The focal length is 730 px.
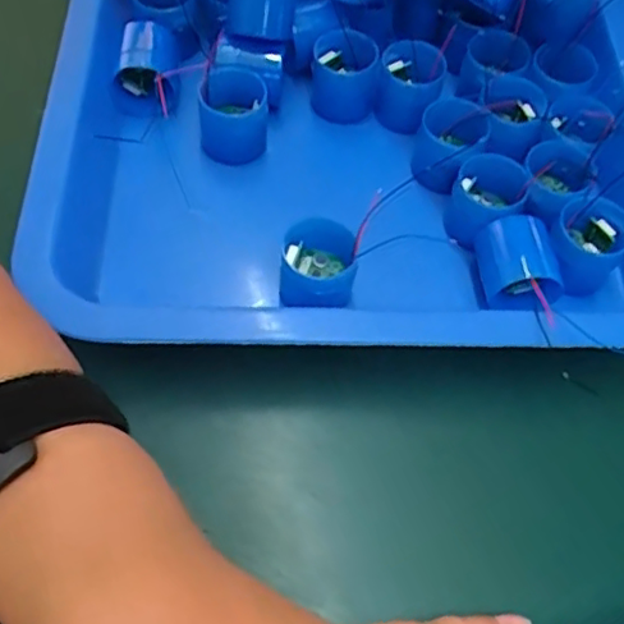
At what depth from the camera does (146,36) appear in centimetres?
33.6

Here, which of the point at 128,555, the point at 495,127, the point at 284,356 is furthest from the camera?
the point at 495,127

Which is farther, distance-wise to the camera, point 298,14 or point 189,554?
point 298,14

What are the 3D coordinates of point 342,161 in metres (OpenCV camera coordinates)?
(0.014, -0.071, 0.345)

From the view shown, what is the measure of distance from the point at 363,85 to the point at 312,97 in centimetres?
2.6

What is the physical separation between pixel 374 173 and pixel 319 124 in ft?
0.119

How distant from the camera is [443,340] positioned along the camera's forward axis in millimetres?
257

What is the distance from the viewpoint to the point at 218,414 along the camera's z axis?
25.6 cm

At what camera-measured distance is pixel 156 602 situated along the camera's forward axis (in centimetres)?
17.8

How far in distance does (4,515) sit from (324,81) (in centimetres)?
23.8

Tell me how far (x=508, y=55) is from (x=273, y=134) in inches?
4.62

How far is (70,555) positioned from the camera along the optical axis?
182 millimetres

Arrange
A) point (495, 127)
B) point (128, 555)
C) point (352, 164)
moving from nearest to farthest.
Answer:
point (128, 555) < point (495, 127) < point (352, 164)

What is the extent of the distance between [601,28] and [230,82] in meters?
0.174

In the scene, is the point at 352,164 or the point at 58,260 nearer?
the point at 58,260

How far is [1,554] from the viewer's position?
184 millimetres

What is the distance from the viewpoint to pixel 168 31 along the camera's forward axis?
0.341m

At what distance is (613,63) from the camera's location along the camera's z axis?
337mm

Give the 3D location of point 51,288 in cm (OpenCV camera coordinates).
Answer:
(-9.6, -0.9, 27.3)

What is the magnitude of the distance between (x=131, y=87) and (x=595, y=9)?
0.707 feet

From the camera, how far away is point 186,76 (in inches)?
12.84

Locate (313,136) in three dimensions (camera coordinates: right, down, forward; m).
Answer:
(0.001, -0.085, 0.351)

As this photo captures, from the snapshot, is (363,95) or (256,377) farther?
(363,95)
